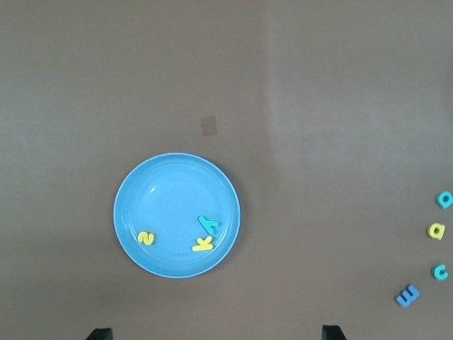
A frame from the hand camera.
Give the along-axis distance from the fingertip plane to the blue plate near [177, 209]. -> 411 millimetres
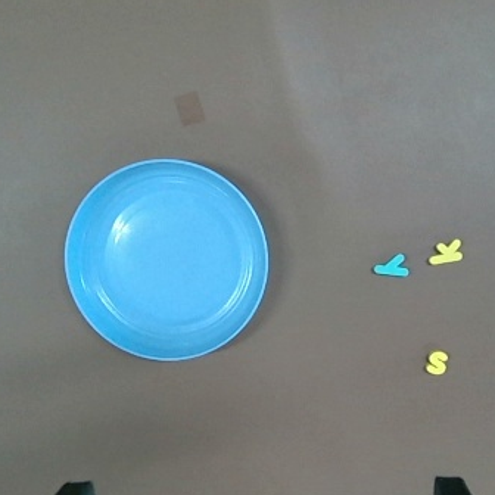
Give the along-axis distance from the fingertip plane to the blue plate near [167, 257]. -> 418 millimetres
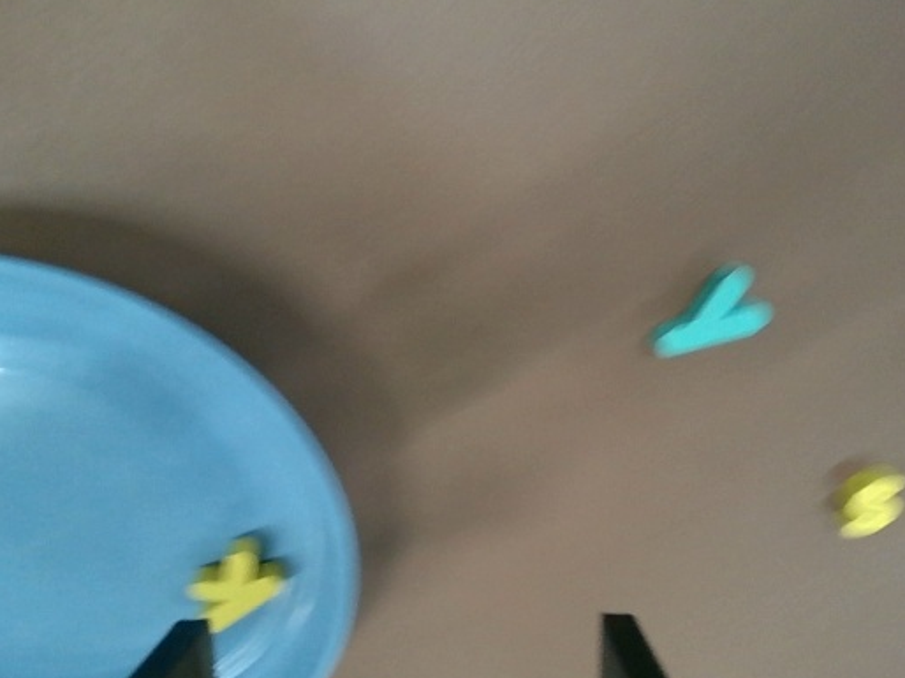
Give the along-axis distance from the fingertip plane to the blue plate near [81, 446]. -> 40 millimetres
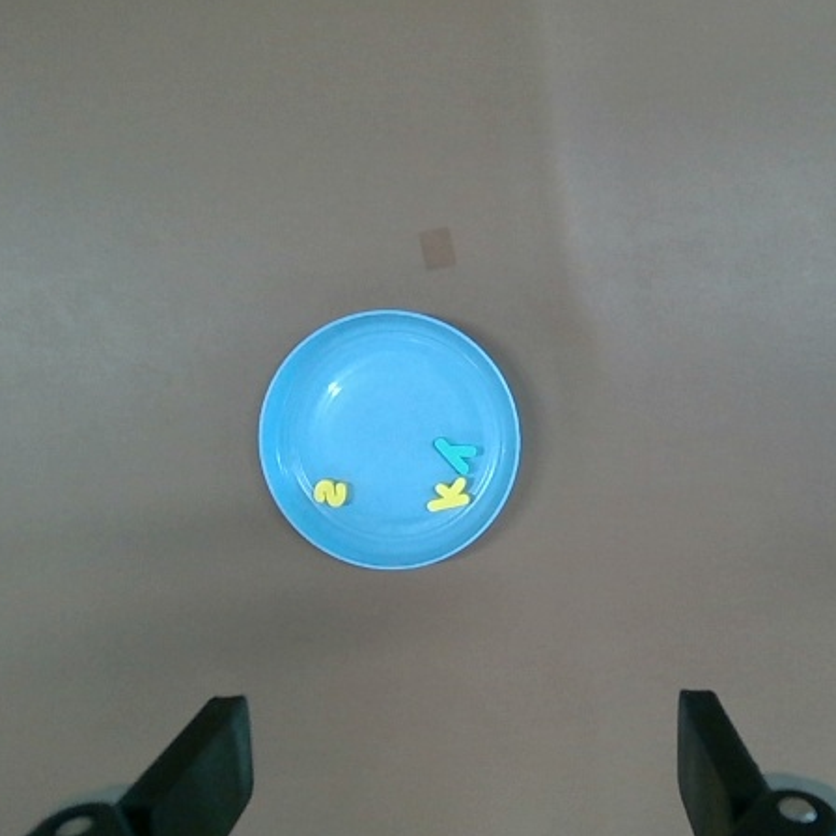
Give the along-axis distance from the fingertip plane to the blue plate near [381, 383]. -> 407 millimetres
